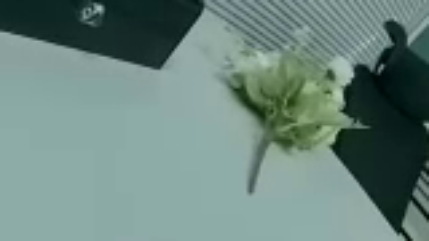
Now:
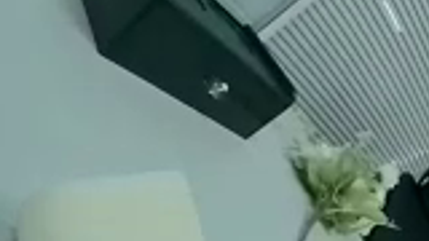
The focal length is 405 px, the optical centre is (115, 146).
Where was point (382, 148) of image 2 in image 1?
[324, 43]
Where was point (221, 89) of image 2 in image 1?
[95, 12]
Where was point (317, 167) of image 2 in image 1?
[257, 81]
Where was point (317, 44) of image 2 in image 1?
out of view
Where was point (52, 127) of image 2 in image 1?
out of view
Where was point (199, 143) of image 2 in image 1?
[83, 87]
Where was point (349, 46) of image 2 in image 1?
out of view
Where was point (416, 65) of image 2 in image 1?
out of view
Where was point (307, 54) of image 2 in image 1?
out of view
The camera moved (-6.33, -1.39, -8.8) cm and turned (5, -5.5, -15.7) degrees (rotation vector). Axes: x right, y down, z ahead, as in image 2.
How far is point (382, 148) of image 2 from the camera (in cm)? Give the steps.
Match in image 1: (324, 43)
Lens distortion: too large to triangulate
Estimated depth ≈ 134.4 cm
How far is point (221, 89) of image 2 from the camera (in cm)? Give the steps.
Match in image 1: (95, 12)
Lens distortion: small
With the camera's turn undone = (95, 12) rotated by (-5, 5.5, 15.7) degrees = (165, 54)
Disparity in x = 165 − 221 = -56 px
Pixels from centre = 165 − 115 = 50 px
Depth = (focal length × move right − pixels from centre × move ahead) / disparity = (405 × (-6.33) − 50 × (-8.8)) / (-56) = (-2563.65 − (-440)) / (-56) = -2123.65 / (-56) = 37.9 cm
